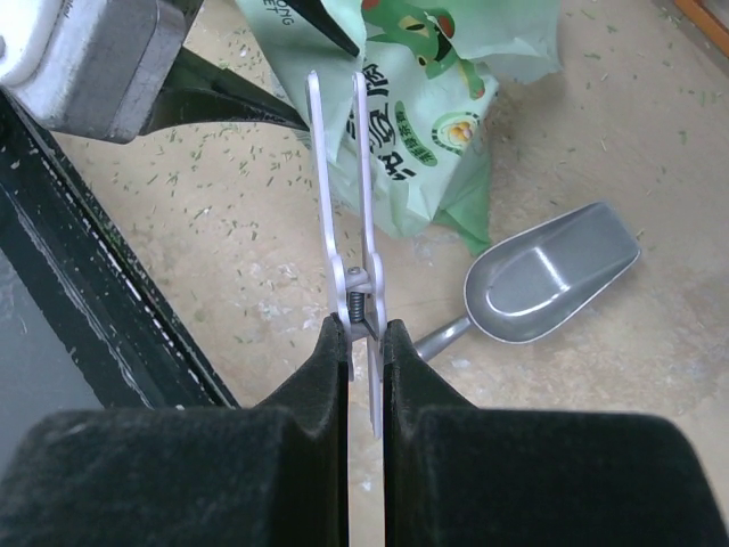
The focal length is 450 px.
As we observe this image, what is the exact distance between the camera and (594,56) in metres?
0.38

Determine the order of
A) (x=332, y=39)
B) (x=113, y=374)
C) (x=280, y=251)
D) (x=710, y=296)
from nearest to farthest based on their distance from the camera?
(x=332, y=39) < (x=710, y=296) < (x=280, y=251) < (x=113, y=374)

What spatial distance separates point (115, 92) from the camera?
0.12 m

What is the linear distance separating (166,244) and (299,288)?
15.9 cm

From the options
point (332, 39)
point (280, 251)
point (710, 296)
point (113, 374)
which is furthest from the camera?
point (113, 374)

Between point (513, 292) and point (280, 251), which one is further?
point (280, 251)

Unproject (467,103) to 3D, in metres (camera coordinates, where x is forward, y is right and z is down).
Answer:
(0.314, 0.067, -0.124)

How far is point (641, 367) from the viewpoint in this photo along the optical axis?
1.218ft

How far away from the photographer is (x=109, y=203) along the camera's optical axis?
0.49 m

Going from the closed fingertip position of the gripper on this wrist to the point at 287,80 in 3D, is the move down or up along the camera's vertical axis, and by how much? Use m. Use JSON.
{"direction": "up", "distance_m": 0.125}

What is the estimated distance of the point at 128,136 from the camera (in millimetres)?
127

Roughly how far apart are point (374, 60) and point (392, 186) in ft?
0.26

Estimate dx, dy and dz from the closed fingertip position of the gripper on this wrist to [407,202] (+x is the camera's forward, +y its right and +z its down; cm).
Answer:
(13.2, 2.3, -6.4)

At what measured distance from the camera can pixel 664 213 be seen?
0.37 metres

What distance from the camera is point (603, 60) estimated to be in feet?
1.24

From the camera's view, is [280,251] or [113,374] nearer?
[280,251]

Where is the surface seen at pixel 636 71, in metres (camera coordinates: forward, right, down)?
(0.371, 0.222, -0.175)

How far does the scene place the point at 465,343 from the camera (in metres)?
0.41

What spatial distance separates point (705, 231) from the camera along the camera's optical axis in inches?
14.17

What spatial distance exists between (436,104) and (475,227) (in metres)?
0.12

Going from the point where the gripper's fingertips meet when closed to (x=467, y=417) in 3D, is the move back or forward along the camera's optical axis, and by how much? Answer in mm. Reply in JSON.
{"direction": "back", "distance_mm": 115}

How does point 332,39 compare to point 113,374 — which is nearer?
point 332,39

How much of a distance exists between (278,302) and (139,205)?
194mm

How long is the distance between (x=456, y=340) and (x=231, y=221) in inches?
9.98

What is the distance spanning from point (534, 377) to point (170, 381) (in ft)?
1.20

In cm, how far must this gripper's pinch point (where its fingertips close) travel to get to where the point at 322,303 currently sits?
29.1

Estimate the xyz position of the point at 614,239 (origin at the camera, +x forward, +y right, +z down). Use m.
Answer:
(0.351, 0.191, -0.031)
